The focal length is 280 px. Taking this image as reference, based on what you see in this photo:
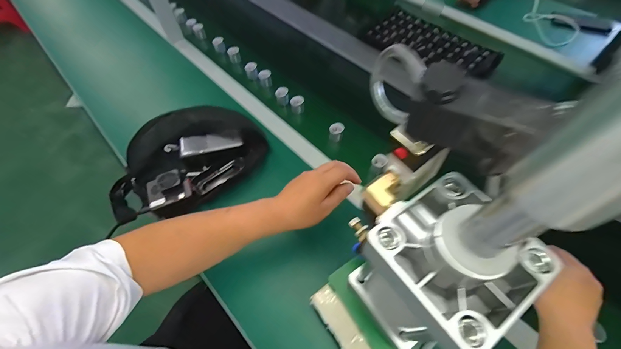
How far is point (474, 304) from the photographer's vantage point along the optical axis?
0.516 ft

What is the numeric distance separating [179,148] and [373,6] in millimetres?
1177

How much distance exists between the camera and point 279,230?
0.400 m

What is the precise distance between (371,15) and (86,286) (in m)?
1.482

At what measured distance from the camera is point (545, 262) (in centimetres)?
14.6

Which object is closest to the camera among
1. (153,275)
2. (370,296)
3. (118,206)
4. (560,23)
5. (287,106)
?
(370,296)

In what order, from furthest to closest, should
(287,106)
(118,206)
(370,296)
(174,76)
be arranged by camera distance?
(174,76) > (287,106) > (118,206) > (370,296)

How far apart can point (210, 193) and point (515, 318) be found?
0.507 metres

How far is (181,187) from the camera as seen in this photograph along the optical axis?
537 mm

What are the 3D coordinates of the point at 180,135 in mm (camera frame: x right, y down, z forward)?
(-280, -84, 598)

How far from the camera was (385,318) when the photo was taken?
23.5 cm

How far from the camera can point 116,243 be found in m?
0.354

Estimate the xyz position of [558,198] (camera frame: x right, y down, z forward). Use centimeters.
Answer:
(7.5, 0.7, 8.3)

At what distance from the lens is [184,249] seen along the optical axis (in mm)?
358

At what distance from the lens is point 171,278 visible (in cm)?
38.1

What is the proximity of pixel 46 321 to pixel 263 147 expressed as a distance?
0.429m

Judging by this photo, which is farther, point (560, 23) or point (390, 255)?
point (560, 23)

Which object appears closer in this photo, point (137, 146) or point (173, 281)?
point (173, 281)

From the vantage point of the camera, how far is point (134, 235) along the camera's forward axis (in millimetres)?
362

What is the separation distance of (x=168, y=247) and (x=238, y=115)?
0.323 m

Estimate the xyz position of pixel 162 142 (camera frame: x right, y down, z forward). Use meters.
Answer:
(-0.319, -0.070, 0.594)

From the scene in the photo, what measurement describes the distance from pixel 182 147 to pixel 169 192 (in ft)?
0.344

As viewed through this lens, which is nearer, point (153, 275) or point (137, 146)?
point (153, 275)
